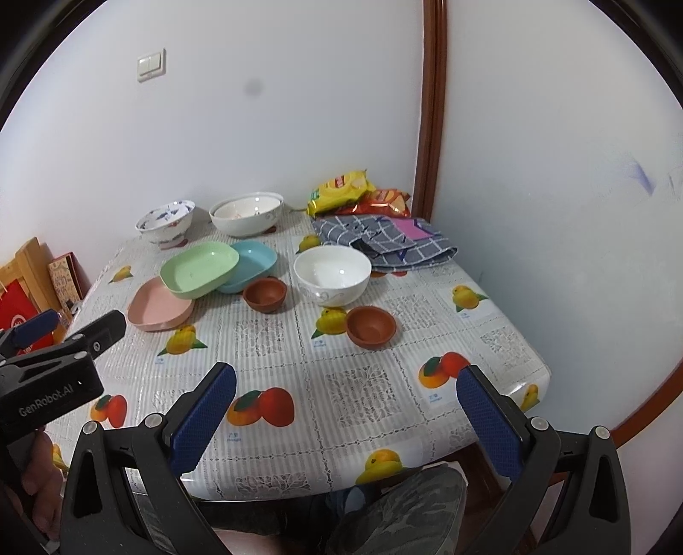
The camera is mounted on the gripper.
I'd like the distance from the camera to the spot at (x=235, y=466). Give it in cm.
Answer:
The spot at (x=235, y=466) sits about 21.9 cm away.
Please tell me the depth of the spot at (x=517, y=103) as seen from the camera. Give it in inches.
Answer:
The spot at (x=517, y=103) sits about 14.5 in away.
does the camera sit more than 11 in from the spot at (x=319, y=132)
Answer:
yes
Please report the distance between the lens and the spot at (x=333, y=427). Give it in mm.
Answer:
269 mm.
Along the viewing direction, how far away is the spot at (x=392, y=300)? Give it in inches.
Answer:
Estimated at 17.4 in.
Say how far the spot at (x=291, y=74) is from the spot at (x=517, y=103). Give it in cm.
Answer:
They're about 56.3 cm apart.
